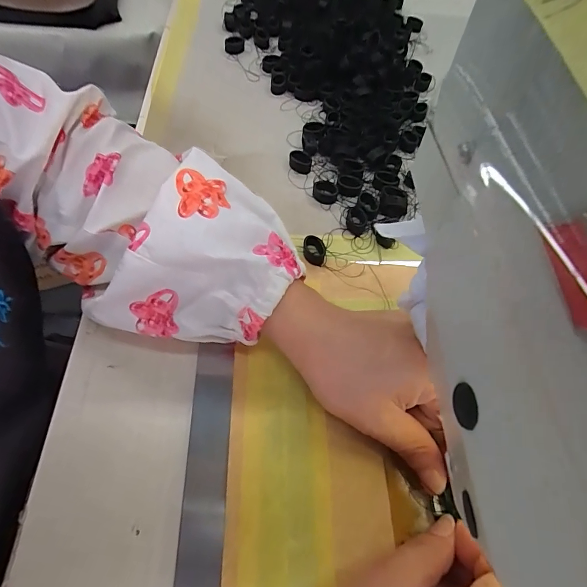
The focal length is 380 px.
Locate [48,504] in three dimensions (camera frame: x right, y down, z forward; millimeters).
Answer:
(-124, 107, 199)

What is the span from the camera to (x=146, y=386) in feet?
0.76

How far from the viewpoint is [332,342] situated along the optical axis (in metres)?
0.19

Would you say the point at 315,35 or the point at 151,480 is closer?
the point at 151,480

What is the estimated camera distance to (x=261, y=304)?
0.647 ft

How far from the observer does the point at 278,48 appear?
40.4cm

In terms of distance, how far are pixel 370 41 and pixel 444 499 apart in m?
0.41

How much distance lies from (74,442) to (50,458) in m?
0.01

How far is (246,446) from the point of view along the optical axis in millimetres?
210

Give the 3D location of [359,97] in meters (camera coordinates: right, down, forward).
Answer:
(0.063, -0.186, 0.359)

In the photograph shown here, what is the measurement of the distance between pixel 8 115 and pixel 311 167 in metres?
0.20

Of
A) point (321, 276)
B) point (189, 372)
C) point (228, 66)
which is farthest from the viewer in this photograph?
point (228, 66)

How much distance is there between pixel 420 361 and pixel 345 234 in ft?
0.44

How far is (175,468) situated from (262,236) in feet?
0.43

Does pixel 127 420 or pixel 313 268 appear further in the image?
pixel 313 268

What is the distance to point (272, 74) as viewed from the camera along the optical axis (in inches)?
14.81

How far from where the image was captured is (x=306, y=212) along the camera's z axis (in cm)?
29.9

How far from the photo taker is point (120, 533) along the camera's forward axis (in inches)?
7.68

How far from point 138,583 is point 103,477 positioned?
5.2 cm

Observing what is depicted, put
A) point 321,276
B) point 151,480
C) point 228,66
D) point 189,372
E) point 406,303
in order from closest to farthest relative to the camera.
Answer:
point 406,303
point 151,480
point 189,372
point 321,276
point 228,66

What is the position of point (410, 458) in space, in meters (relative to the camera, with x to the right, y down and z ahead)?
(0.061, 0.086, 0.198)

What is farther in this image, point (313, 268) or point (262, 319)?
point (313, 268)

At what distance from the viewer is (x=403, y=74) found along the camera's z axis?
37.8 centimetres
